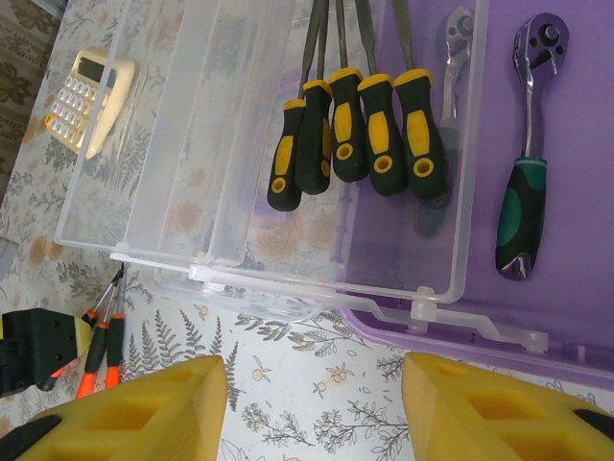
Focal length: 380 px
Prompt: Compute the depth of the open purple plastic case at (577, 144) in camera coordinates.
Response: 20.7 cm

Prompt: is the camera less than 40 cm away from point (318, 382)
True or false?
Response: True

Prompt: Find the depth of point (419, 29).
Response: 27.3 cm

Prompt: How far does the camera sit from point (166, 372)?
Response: 8.1 cm

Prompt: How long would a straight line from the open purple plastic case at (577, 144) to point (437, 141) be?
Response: 10.8 cm

